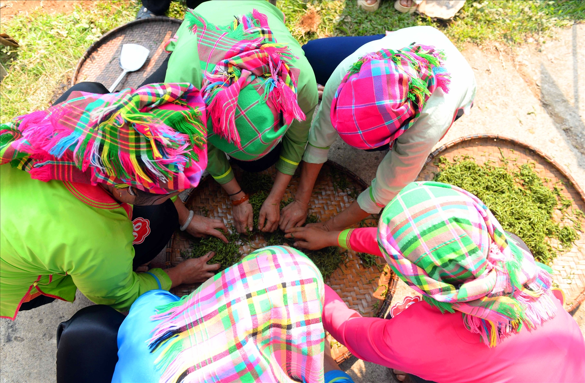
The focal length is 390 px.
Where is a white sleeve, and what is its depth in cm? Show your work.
Position in the image: (408, 155)
Edges: (367, 211), (445, 94)
Apparent size = √((445 − 367)² + (211 − 94)²) = 141 px
Real size ≈ 38.3 cm
Distance from the camera = focal length × real size ÷ apparent size = 390 × 38.3 ÷ 141 = 105.9 cm
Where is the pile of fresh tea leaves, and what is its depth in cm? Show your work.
Position in the image: (272, 238)
Edges: (182, 250), (374, 256)
Apparent size = √((374 − 182)² + (256 − 250)²) = 192 px
Real size ≈ 64.9 cm
Distance from the camera = focal length × real size ÷ apparent size = 390 × 64.9 ÷ 192 = 131.8 cm
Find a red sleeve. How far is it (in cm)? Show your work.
Position in the image: (360, 332)
Edges: (325, 304), (405, 367)
Apparent size = √((405 − 325)² + (367 − 304)²) = 102 px
Real size ≈ 27.5 cm
Distance from the camera = focal length × real size ÷ apparent size = 390 × 27.5 ÷ 102 = 105.1 cm
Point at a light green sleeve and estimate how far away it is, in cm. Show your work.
Position in the image: (118, 282)
Edges: (75, 282), (171, 282)
Apparent size = 171 − 75 = 96 px
Real size ≈ 23.8 cm
Distance from the camera = focal length × real size ÷ apparent size = 390 × 23.8 ÷ 96 = 96.7 cm
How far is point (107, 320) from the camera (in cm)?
96.1
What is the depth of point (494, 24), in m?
1.81
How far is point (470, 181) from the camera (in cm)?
143.2
